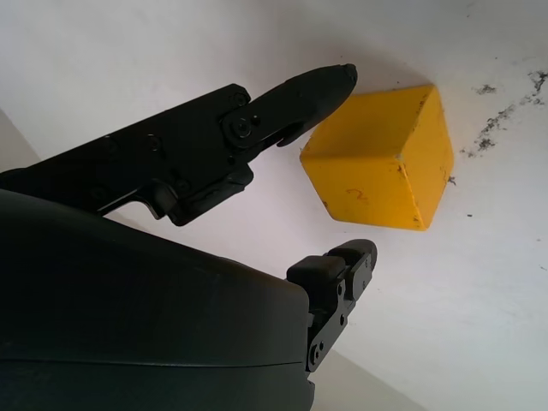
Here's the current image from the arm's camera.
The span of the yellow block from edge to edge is 0.072 metres.
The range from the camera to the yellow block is 0.127 metres.
